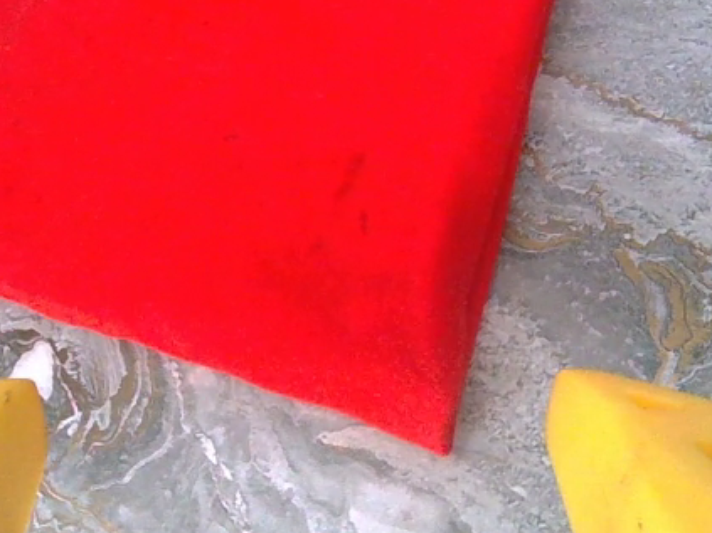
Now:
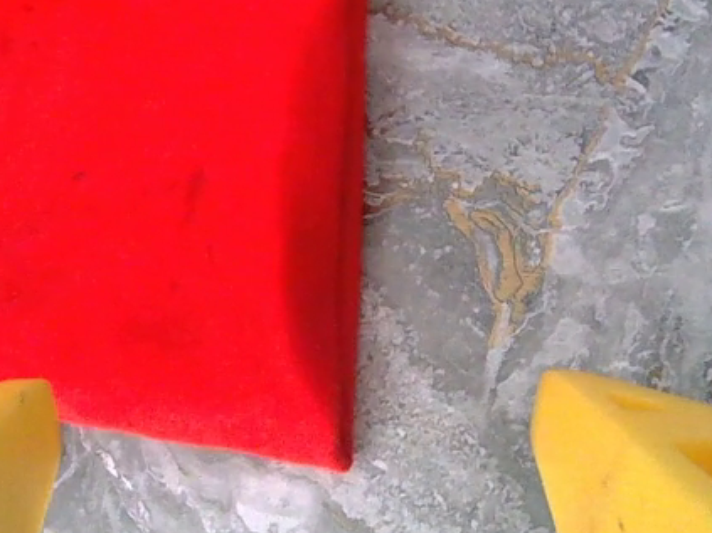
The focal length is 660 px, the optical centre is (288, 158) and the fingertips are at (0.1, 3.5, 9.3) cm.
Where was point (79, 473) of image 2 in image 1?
[172, 454]
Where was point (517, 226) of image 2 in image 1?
[690, 282]
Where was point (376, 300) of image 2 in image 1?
[532, 329]
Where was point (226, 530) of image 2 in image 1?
out of view
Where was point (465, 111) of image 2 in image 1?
[643, 173]
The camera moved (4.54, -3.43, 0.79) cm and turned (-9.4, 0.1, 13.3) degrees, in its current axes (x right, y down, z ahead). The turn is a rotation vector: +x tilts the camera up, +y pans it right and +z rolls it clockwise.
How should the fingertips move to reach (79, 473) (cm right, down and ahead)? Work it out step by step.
Same point in image 1: (172, 454)
Lens distortion: small
Without the rotation = (172, 454) rotated by (9.4, -0.1, -13.3) degrees = (233, 350)
Parallax in x = 233 − 79 = 154 px
Pixels from centre = 233 − 288 = -55 px
Depth = (focal length × move right − pixels from centre × move ahead) / parallax = (660 × 4.54 − (-55) × 0.79) / 154 = (2996.4 − (-43.45)) / 154 = 3039.85 / 154 = 19.7 cm
Right of the camera = (x − centre x) × depth / focal length = (79 − 288) × 19.7 / 660 = -6.2 cm
Down from the camera = (y − centre y) × depth / focal length = (473 − 158) × 19.7 / 660 = 9.4 cm
From the fingertips = (right, down, depth) − fingertips = (-6.2, 9.4, 19.7) − (0.1, 3.5, 9.3) = (-6.3, 5.9, 10.4) cm
Between the fingers? no
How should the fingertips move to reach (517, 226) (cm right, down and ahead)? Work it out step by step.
Same point in image 1: (690, 282)
Lens distortion: small
Without the rotation = (690, 282) rotated by (9.4, -0.1, -13.3) degrees = (691, 79)
Parallax in x = 691 − 517 = 174 px
Pixels from centre = 691 − 288 = 403 px
Depth = (focal length × move right − pixels from centre × move ahead) / parallax = (660 × 4.54 − 403 × 0.79) / 174 = (2996.4 − 318.37) / 174 = 2678.03 / 174 = 15.4 cm
Right of the camera = (x − centre x) × depth / focal length = (517 − 288) × 15.4 / 660 = 5.3 cm
Down from the camera = (y − centre y) × depth / focal length = (226 − 158) × 15.4 / 660 = 1.6 cm
From the fingertips = (right, down, depth) − fingertips = (5.3, 1.6, 15.4) − (0.1, 3.5, 9.3) = (5.2, -1.9, 6.1) cm
Between the fingers? no
